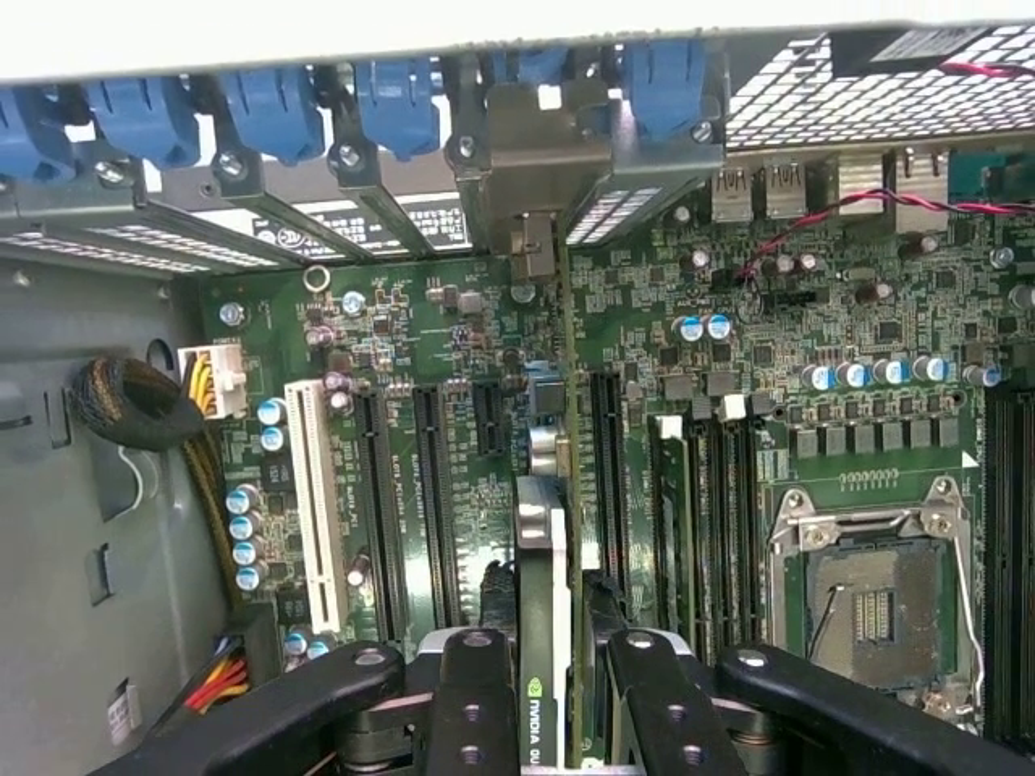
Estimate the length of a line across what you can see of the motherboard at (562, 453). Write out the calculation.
Physical size ≈ 27.6 cm
Endpoints: (222, 438), (986, 472)
Size in the image = √((986 − 222)² + (472 − 438)²) = 765 px
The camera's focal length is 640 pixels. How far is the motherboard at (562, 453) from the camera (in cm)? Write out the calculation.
Distance from the camera = focal length × physical size / size in the image = 640 × 27.6 / 765 = 23.1 cm
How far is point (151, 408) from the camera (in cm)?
17.1
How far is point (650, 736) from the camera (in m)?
0.08
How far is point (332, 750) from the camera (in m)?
0.09
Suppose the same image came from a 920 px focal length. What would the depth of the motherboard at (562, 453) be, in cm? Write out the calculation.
Distance from the camera = focal length × physical size / size in the image = 920 × 27.6 / 765 = 33.2 cm
